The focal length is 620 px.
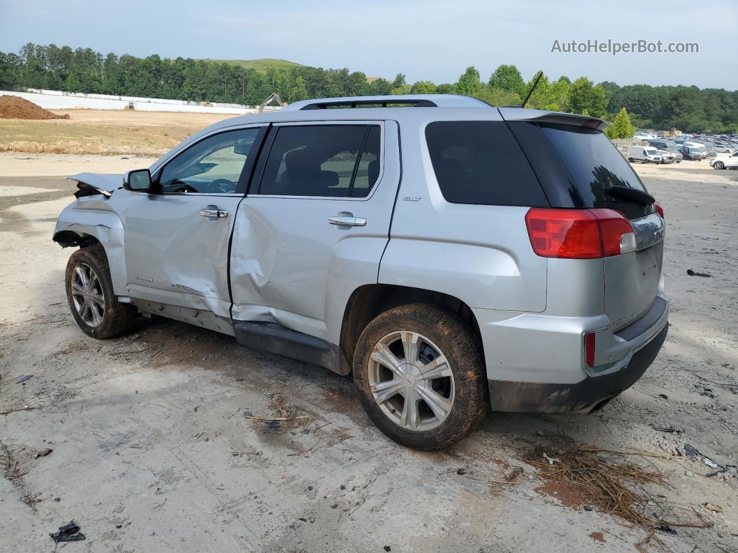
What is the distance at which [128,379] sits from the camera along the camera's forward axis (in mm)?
4488

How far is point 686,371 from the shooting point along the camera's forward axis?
15.7ft

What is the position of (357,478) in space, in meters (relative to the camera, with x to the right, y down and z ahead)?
(-0.06, 1.06, 3.21)

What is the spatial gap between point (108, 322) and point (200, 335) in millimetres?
756

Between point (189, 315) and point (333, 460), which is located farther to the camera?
point (189, 315)

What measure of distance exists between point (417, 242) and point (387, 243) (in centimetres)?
19

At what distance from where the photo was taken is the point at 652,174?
36750mm

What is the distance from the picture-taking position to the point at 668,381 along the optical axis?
457cm

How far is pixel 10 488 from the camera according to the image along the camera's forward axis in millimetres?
3119

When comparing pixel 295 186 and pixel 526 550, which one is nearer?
pixel 526 550

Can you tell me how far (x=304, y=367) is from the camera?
15.7ft

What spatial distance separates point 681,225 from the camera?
13297mm

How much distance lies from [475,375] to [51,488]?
223 centimetres

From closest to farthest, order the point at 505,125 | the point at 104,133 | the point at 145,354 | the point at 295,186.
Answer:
the point at 505,125 → the point at 295,186 → the point at 145,354 → the point at 104,133

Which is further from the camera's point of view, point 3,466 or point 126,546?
point 3,466

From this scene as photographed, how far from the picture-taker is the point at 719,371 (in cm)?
477

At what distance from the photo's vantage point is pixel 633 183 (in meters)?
3.61

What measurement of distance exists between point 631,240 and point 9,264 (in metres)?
7.87

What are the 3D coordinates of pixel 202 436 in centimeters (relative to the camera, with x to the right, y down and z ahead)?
(-99, 95, 366)

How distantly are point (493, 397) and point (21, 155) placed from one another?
30912 millimetres

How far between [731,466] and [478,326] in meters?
1.65

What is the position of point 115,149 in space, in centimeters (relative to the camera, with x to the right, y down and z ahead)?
(-1388, -695, 3369)

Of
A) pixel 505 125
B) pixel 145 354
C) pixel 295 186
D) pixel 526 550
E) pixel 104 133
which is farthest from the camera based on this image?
pixel 104 133
